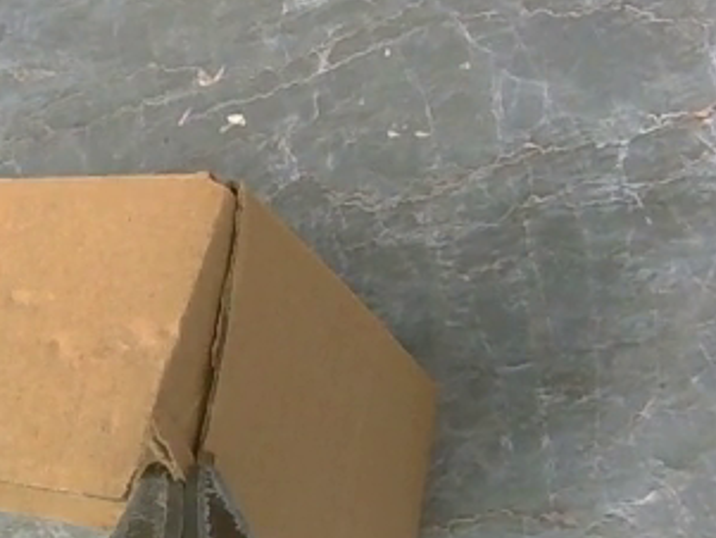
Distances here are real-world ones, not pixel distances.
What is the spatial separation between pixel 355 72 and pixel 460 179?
61 millimetres

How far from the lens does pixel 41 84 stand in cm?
40.5

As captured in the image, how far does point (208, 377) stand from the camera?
150 millimetres

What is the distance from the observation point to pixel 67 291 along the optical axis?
151 mm

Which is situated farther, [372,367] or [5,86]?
[5,86]

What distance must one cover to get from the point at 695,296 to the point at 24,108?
0.281 m

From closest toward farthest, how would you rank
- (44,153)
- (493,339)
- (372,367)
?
(372,367) < (493,339) < (44,153)

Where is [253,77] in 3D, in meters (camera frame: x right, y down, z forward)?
(-0.042, -0.076, 0.377)

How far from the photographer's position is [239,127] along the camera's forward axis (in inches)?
14.66

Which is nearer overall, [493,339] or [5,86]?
[493,339]

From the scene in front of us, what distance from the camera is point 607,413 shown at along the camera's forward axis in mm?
308

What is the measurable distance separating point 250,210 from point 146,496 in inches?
2.35

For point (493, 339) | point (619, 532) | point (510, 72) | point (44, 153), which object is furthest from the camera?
point (44, 153)

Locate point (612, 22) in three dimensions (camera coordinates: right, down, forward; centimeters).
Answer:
(8.5, -8.3, 34.4)

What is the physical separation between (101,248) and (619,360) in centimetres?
20.3

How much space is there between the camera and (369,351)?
23.8 centimetres

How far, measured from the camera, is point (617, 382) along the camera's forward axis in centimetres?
31.0

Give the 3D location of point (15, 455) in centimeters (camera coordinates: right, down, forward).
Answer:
(-5.3, 2.9, 13.6)

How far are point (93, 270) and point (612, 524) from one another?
20.6 cm

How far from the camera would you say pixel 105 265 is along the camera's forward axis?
15.3 centimetres

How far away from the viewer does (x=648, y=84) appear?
0.334m
